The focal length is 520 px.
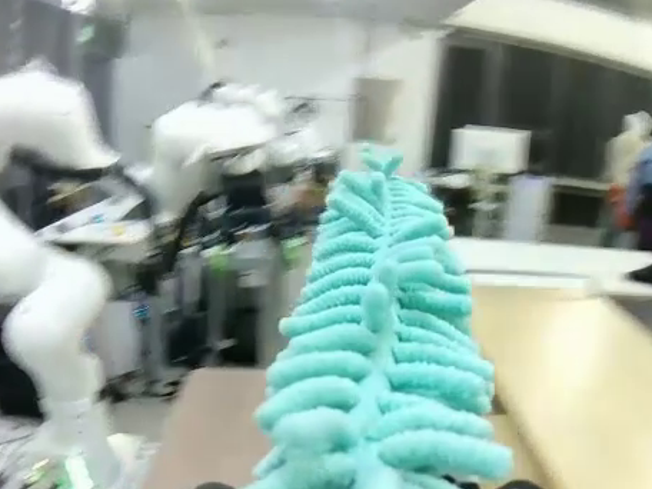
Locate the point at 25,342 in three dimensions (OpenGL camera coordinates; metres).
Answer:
(-0.457, -0.137, -0.677)

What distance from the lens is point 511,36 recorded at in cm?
579.6

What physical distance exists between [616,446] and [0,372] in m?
2.549

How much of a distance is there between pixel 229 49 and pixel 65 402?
18.371 ft

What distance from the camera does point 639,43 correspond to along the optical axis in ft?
17.130

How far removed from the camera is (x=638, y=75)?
5500 mm

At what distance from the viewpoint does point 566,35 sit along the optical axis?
18.069ft

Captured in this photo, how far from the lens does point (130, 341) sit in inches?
94.89

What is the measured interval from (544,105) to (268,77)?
11.443 feet

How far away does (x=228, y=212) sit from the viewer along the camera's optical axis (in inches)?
26.42

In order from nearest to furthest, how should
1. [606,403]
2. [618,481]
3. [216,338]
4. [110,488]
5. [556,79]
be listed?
[618,481], [606,403], [110,488], [216,338], [556,79]

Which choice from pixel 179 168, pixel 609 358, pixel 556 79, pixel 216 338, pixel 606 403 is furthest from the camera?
pixel 556 79

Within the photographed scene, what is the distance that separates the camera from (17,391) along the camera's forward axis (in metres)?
2.084

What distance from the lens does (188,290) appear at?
2.542 meters

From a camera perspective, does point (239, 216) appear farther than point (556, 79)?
No

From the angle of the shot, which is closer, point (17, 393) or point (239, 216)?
point (239, 216)

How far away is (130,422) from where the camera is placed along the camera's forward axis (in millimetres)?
2192

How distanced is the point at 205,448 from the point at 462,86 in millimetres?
6313

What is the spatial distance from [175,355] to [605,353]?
238.1 cm

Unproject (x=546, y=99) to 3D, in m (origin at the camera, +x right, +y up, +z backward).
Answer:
(2.815, 1.929, -6.074)

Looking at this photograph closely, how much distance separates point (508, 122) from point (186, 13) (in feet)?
13.813

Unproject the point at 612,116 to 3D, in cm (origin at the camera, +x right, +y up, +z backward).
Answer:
(367.2, 173.9, -583.4)

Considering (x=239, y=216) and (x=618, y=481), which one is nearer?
(x=618, y=481)
